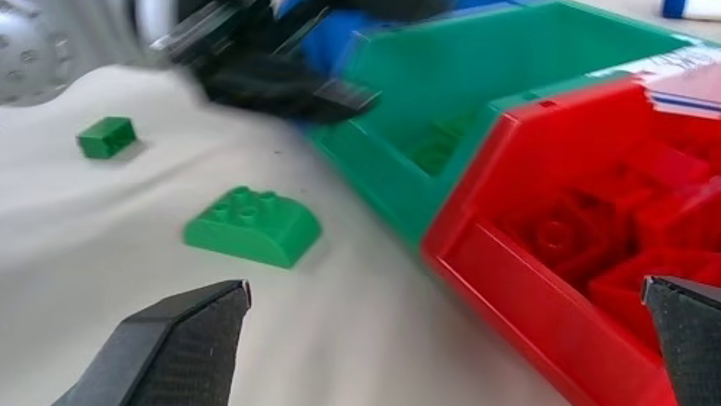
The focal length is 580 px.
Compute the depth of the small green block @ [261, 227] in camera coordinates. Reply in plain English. Along the camera's viewing axis, the small green block @ [261, 227] is 27 cm out.
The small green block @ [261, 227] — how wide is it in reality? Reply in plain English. Side to side, the width of the small green block @ [261, 227] is about 3 cm.
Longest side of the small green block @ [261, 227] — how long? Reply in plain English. The physical length of the small green block @ [261, 227] comes to roughly 6 cm.
